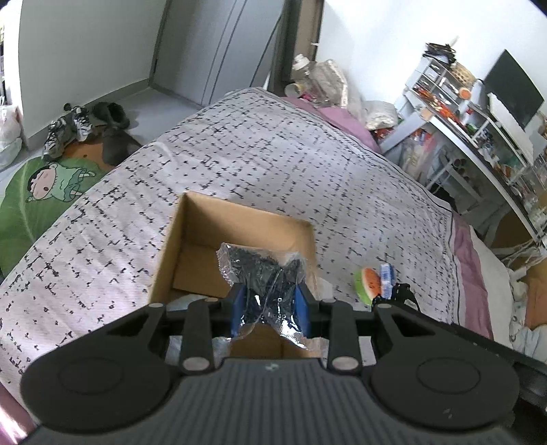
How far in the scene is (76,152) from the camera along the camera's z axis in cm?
85.2

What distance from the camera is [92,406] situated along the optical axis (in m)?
0.036

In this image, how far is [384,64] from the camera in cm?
89.2

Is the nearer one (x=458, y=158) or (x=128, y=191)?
(x=128, y=191)

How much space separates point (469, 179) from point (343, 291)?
1078 millimetres

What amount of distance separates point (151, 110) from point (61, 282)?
130.9 cm

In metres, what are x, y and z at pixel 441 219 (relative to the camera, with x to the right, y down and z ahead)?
(0.524, -0.025, 0.650)

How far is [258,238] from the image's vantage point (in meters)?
0.310

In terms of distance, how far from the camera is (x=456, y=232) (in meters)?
0.648

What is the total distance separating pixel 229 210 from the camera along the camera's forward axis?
0.279 m

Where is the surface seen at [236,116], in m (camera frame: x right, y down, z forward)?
(-0.080, -0.257, 0.547)

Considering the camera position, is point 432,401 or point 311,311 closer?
point 432,401

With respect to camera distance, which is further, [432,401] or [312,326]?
[312,326]

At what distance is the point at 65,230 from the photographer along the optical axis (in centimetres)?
25.1

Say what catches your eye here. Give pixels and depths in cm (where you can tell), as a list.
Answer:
- open cardboard box [191, 232]: 30.7 cm
- cartoon mat [44, 191]
- cluttered desk [478, 137]: 73.6 cm

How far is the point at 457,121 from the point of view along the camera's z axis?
2.591 feet

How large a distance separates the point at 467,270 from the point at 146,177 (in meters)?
0.790

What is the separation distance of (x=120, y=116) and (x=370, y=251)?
1261 mm
